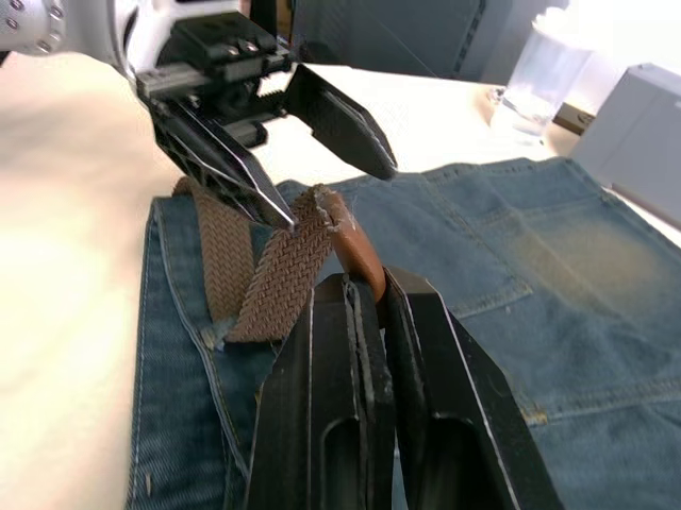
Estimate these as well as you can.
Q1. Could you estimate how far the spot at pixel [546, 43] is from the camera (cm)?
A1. 49.5 centimetres

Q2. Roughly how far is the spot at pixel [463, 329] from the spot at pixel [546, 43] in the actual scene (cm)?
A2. 54.6 centimetres

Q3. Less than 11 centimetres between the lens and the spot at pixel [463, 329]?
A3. yes

